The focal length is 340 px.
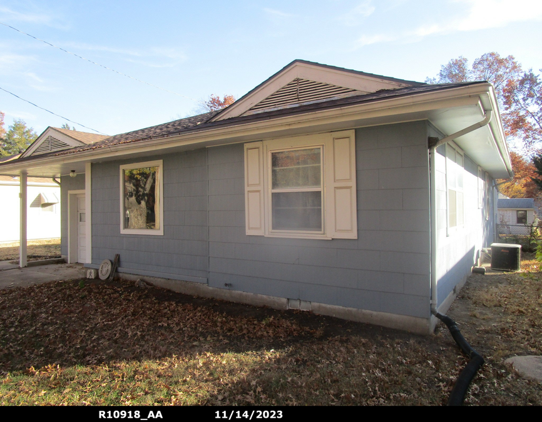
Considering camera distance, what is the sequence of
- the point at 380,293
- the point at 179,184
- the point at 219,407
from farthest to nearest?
the point at 179,184, the point at 380,293, the point at 219,407

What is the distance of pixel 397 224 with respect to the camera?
449 cm

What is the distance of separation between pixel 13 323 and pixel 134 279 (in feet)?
8.41

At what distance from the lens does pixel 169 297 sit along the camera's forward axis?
6.46 metres

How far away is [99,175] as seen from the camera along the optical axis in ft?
27.5

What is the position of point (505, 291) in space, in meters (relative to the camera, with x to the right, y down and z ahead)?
(4.57, 1.56, 6.55)

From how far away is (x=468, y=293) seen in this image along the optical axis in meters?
6.49

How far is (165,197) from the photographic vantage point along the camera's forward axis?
23.3 ft

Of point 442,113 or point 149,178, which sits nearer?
point 442,113

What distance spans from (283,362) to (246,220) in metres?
2.66

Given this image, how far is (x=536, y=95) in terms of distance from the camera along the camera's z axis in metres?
26.4

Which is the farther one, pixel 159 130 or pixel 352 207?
pixel 159 130

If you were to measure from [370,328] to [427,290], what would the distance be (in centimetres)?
89

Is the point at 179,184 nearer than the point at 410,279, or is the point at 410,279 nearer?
the point at 410,279

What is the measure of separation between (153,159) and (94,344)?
4112 mm

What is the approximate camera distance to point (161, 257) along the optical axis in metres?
7.16

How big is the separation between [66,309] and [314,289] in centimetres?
425

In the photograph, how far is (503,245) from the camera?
885 centimetres

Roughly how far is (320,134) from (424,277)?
2.47 meters

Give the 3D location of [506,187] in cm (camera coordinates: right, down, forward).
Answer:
(2744, -270, 3925)

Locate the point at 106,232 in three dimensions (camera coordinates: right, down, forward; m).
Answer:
(-4.05, 0.54, 8.27)

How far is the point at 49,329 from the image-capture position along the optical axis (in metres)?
4.91

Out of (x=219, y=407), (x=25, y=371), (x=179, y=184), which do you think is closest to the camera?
(x=219, y=407)
